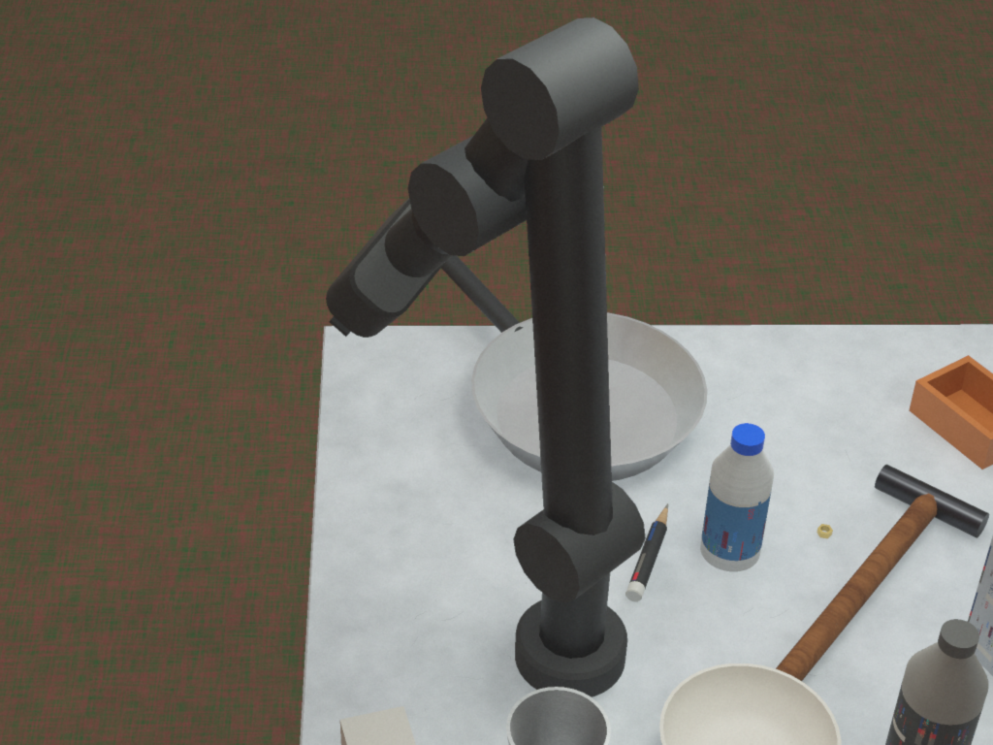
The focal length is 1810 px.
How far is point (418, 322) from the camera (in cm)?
298.3
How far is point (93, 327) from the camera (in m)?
2.952
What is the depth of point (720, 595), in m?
1.685
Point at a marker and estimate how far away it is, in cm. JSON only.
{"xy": [648, 557], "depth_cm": 169.8}
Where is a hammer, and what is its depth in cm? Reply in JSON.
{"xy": [881, 561], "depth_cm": 168.9}
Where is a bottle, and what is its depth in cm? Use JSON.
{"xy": [737, 502], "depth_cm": 164.8}
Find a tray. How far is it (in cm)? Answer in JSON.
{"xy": [959, 407], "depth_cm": 183.1}
